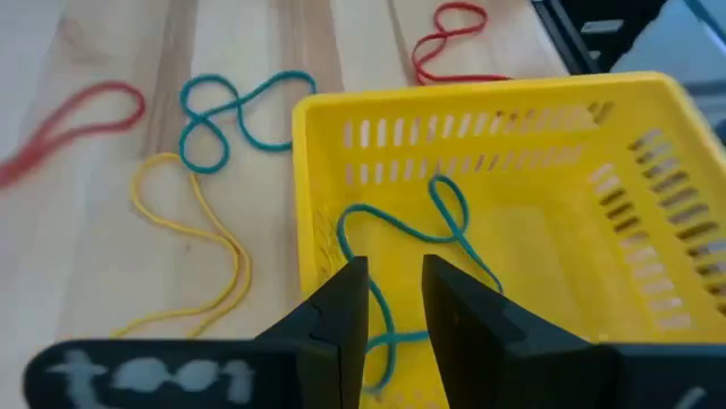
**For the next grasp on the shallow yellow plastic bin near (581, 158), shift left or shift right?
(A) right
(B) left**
A

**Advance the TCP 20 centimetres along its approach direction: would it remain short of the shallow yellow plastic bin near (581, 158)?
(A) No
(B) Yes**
A

